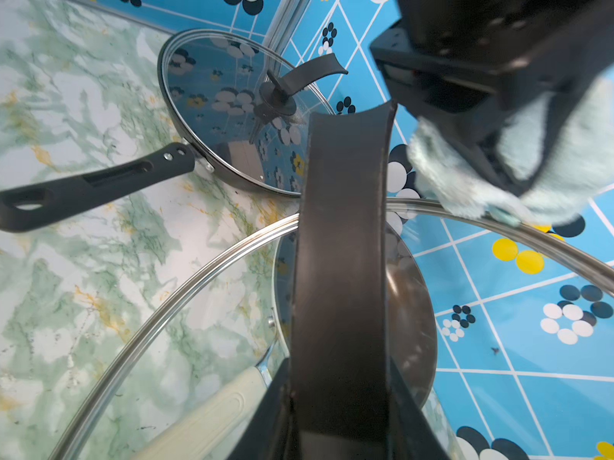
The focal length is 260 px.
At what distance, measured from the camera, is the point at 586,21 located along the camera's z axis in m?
0.063

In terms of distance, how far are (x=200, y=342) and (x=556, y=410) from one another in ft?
1.653

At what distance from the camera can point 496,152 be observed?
121 mm

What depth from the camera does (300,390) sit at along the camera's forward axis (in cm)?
7.7

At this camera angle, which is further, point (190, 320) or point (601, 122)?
point (190, 320)

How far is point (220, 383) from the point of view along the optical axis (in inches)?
12.16

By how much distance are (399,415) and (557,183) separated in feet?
0.453

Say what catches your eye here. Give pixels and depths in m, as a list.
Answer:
- black strap handle (341,258): 0.082 m

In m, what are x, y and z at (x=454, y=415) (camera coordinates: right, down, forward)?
(0.273, 0.320, 0.460)

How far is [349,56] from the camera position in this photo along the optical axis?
524mm

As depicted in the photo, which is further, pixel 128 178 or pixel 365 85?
pixel 365 85

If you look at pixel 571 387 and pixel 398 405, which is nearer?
pixel 398 405

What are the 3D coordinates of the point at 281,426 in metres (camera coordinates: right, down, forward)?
(-0.006, 0.047, 0.068)

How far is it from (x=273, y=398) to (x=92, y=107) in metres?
0.444

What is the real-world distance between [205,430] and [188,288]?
0.344ft

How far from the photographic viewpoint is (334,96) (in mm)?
564

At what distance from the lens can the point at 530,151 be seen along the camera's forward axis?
11.7cm

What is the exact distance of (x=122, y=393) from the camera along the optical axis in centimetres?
26.1
